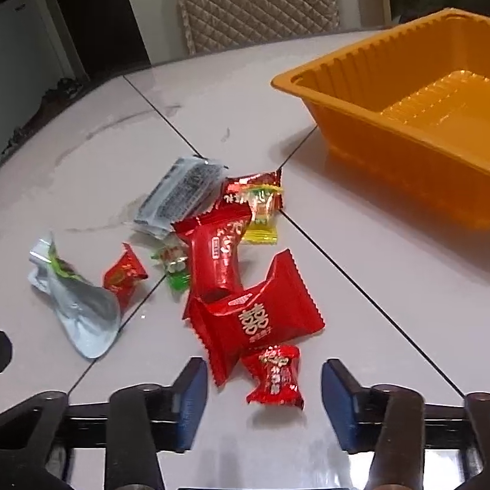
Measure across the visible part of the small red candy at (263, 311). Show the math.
Physical size ≈ 6.2 cm
Edge pixels: (203, 344), (306, 289)
Apparent size = sqrt((306 - 203)^2 + (344 - 289)^2) = 117 px
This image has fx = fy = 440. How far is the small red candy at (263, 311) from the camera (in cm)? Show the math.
Distance from the camera = focal length * physical size / apparent size = 440 * 6.2 / 117 = 23.3 cm
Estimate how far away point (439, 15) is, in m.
0.394
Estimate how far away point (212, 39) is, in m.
1.114
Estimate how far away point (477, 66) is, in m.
0.409
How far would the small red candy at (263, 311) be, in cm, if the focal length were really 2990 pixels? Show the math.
Distance from the camera = focal length * physical size / apparent size = 2990 * 6.2 / 117 = 158.4 cm
